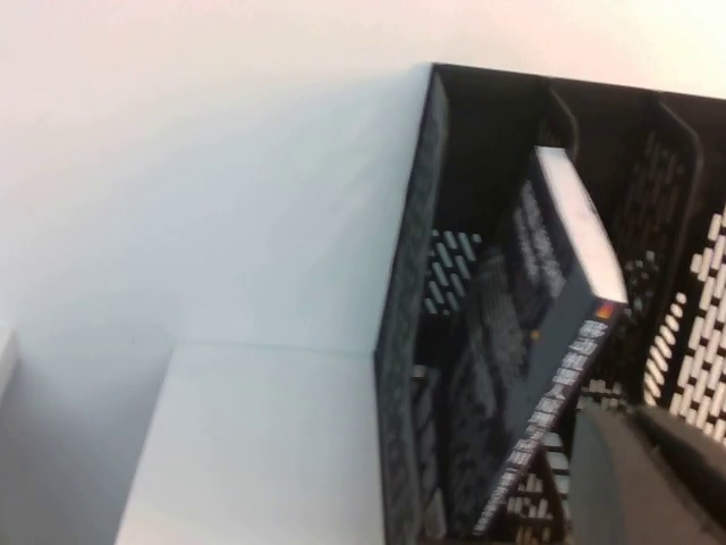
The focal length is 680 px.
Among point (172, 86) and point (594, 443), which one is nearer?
point (594, 443)

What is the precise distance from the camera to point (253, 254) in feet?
1.82

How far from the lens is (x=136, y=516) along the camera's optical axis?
466 millimetres

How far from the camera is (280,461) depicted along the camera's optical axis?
525mm

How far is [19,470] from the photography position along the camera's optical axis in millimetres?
665

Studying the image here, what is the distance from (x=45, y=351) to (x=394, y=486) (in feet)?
1.05

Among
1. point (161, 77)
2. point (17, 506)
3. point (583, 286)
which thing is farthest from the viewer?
point (17, 506)

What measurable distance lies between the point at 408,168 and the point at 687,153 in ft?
0.63

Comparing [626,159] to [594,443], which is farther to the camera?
[626,159]

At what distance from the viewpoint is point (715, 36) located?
1.582 ft

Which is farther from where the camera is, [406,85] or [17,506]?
[17,506]

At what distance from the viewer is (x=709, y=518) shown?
0.08 meters

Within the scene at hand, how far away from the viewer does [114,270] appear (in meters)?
0.55

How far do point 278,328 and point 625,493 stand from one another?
0.53 metres

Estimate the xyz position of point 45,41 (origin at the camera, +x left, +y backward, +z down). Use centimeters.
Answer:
(20.8, -46.0, -16.0)

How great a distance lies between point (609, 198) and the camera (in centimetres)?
52.6

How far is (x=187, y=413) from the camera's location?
1.804ft

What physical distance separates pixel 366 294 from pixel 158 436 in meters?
0.20

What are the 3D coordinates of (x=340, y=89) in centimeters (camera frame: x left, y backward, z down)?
(1.3, -48.8, -13.7)

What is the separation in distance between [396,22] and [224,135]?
146 millimetres

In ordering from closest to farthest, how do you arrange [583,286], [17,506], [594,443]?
[594,443] < [583,286] < [17,506]

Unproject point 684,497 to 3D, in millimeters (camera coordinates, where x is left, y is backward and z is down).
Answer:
(-39, -83, 26)

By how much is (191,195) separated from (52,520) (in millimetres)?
404
